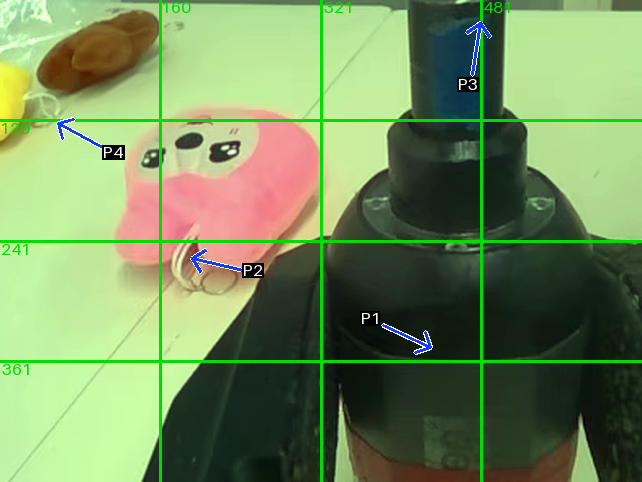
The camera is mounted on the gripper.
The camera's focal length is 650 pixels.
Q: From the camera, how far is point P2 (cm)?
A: 29.9 centimeters
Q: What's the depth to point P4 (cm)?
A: 47.8 centimeters
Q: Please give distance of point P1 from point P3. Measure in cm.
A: 3.6 centimeters
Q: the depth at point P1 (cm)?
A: 7.3 centimeters
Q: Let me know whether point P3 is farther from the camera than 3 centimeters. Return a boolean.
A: true
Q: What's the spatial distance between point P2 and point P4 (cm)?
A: 24.0 centimeters
